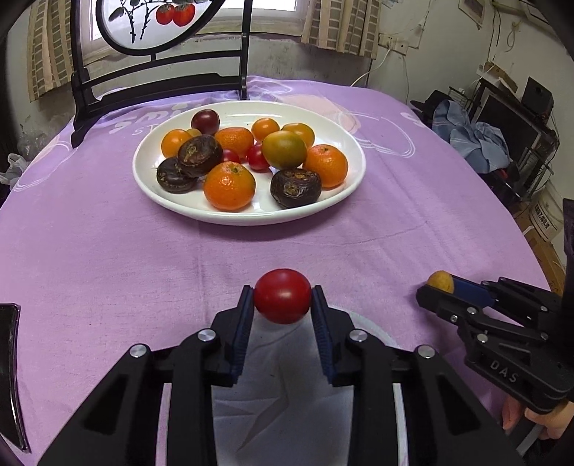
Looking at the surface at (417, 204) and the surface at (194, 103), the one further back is the surface at (194, 103).
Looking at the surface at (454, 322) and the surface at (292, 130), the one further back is the surface at (292, 130).
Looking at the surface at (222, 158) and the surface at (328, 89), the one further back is the surface at (328, 89).
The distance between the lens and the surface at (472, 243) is 217 millimetres.
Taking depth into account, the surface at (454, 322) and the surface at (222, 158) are 226 millimetres apart.
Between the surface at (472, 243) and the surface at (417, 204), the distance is 92 millimetres.
